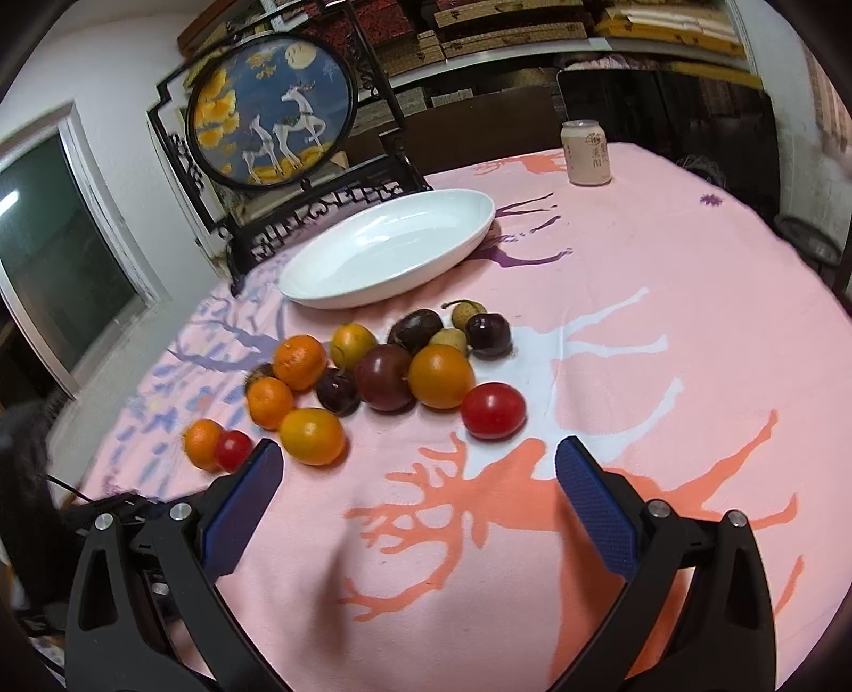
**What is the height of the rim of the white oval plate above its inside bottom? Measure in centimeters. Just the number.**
3.2

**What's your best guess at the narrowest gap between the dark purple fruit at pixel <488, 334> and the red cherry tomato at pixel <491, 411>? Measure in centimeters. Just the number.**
4.1

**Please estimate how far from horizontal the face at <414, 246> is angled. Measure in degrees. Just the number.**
2

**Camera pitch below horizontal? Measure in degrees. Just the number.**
39

